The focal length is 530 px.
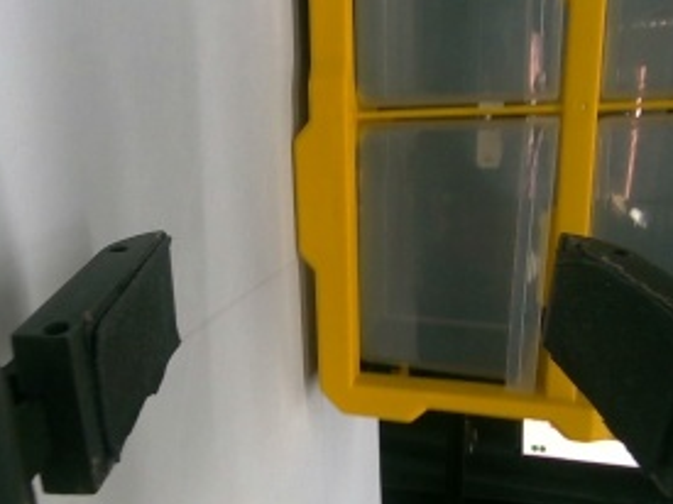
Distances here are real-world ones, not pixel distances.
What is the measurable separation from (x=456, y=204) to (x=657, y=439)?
159 mm

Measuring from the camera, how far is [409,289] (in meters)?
0.242

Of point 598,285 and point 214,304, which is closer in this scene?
point 598,285

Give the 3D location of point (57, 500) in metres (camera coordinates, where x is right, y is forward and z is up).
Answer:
(-0.055, 0.101, -0.049)

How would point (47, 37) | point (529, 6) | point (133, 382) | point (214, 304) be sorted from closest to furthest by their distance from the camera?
point (133, 382), point (47, 37), point (214, 304), point (529, 6)

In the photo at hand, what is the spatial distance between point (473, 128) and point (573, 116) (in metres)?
0.037

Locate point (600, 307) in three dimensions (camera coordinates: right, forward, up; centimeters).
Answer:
(4.4, 9.0, -0.9)

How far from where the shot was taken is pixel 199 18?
15.5 cm

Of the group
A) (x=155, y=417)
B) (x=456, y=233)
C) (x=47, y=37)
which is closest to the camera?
(x=47, y=37)

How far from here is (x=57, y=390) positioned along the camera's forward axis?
0.062 meters

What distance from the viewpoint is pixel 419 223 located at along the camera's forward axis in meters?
0.234

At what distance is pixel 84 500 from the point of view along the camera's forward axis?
4.56 inches

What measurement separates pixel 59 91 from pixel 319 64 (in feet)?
0.435

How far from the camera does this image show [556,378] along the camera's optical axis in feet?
0.741

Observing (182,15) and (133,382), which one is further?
(182,15)

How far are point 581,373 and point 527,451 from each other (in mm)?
1205

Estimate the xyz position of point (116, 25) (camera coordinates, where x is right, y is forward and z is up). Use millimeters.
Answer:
(-51, 120, 52)

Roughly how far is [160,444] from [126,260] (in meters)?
0.081

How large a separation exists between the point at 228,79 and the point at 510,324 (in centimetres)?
14.8

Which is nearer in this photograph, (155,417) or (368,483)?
(155,417)

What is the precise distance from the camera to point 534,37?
204 millimetres

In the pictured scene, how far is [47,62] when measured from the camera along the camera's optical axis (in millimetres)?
102

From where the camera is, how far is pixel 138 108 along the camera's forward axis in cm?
12.9
